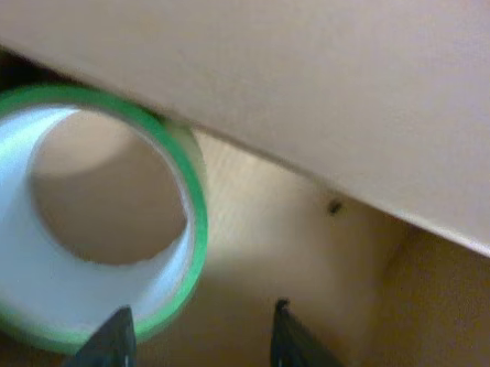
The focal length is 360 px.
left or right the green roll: left
